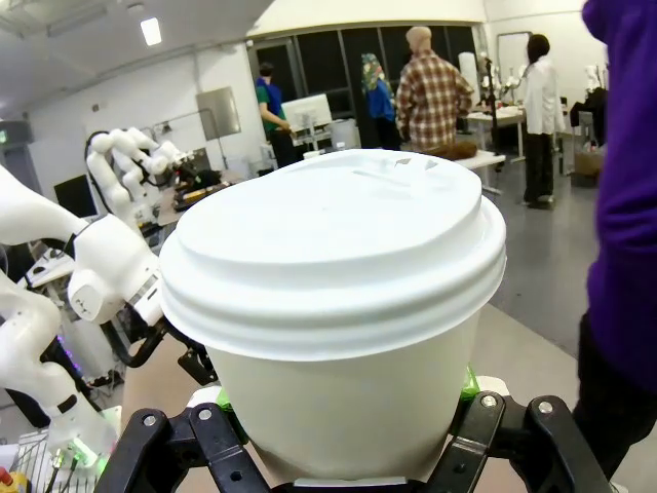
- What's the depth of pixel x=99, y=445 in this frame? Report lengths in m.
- 0.698 metres
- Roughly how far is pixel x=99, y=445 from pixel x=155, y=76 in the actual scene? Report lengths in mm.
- 6021 millimetres
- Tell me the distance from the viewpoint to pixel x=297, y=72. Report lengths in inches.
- 227.4 inches
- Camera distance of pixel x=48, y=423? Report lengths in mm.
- 1722 millimetres
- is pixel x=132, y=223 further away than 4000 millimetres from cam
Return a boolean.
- False
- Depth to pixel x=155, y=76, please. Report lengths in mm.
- 5169 millimetres
